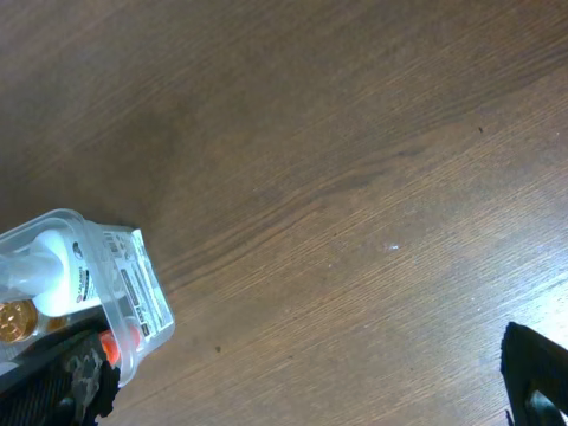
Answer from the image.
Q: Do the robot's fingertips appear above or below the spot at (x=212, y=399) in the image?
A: above
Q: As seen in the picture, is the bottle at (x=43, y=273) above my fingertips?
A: yes
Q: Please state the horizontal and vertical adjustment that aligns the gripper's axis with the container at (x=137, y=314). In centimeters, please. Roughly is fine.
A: left: 12 cm / down: 12 cm
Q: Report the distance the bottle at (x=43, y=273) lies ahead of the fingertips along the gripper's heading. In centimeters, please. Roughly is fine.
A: 14 cm
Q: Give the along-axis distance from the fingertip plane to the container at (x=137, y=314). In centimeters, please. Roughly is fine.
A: 16 cm
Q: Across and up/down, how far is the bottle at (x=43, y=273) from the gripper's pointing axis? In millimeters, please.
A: left: 164 mm / down: 73 mm
